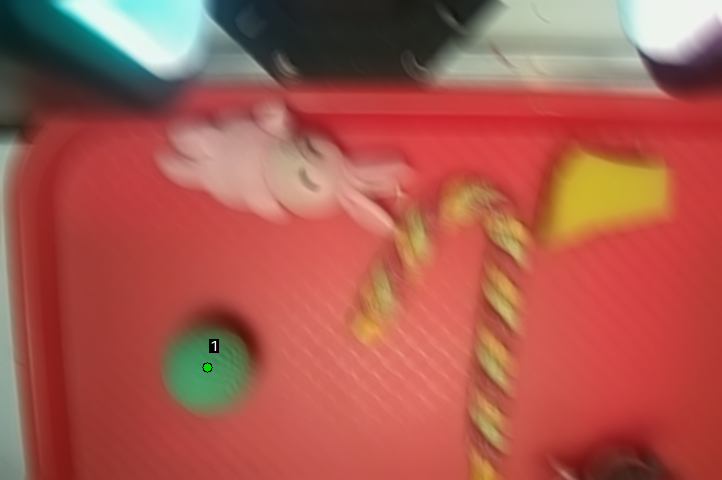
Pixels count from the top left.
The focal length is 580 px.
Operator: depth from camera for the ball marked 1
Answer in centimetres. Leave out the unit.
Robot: 26.5
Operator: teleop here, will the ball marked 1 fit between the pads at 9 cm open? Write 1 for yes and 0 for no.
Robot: 1
